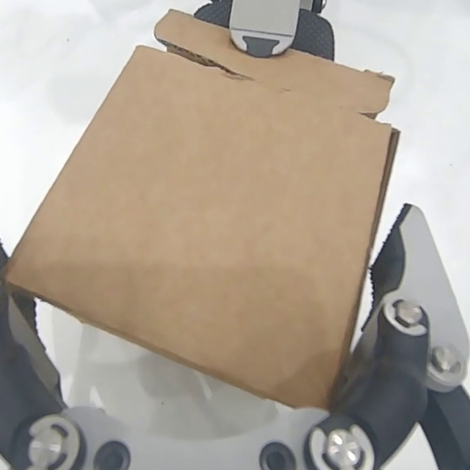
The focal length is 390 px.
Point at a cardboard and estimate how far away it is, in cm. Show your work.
Location: (207, 225)
Edges: (79, 141), (369, 253)
Span in pixels = sqrt((369 - 79)^2 + (253 - 141)^2) = 311 px
True span ≈ 8.4 cm
Depth = focal length * true span / span in pixels = 390 * 8.4 / 311 = 10.5 cm
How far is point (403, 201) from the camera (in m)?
0.188
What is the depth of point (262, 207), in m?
0.102
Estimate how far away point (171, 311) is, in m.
0.089
